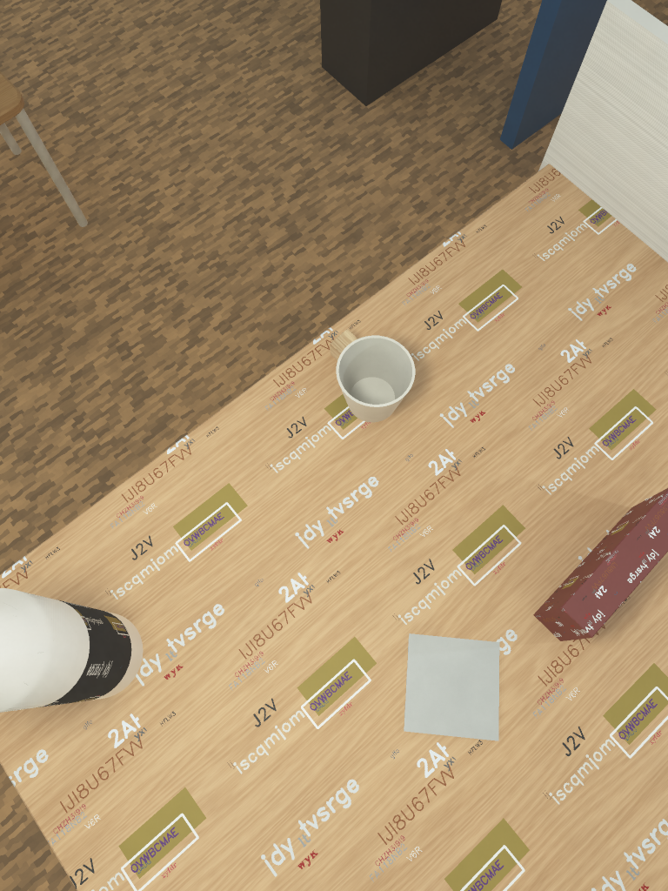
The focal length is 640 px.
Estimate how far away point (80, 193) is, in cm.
202.9
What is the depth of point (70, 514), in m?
1.687
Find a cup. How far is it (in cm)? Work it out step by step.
Location: (375, 376)
Edge pixels: (358, 338), (394, 410)
Size in the image = sqrt((394 - 358)^2 + (410 - 338)^2) = 80 px
Real size ≈ 9.1 cm
Distance from the camera = focal length * real size / size in the image = 640 * 9.1 / 80 = 72.8 cm
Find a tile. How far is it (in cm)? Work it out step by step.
Location: (452, 687)
Edge pixels: (449, 735), (457, 639)
Size in the image = sqrt((457 - 449)^2 + (735 - 639)^2) = 96 px
Real size ≈ 9.5 cm
Distance from the camera = focal length * real size / size in the image = 640 * 9.5 / 96 = 63.3 cm
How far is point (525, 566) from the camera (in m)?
0.712
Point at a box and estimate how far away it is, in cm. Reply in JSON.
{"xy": [609, 572], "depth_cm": 61.7}
